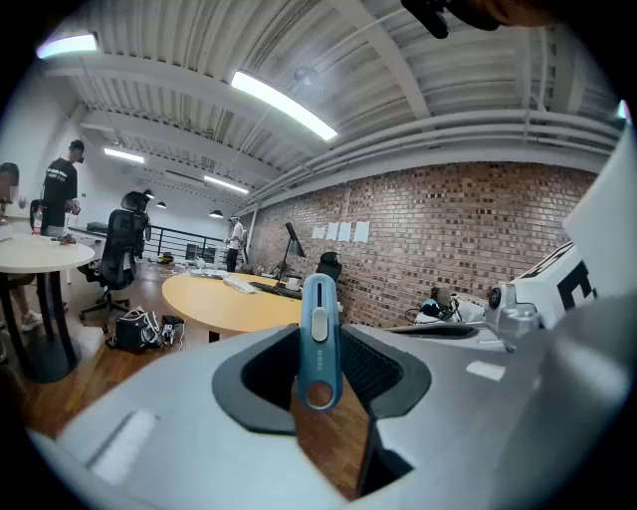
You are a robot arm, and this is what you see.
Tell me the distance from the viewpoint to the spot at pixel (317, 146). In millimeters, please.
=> 2213
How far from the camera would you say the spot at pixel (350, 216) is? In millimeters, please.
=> 2227
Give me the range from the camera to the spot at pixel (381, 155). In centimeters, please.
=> 196.6
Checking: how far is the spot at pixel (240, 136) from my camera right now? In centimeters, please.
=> 228.4
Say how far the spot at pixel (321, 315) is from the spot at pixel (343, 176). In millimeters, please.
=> 2772
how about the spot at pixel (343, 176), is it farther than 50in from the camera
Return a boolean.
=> True
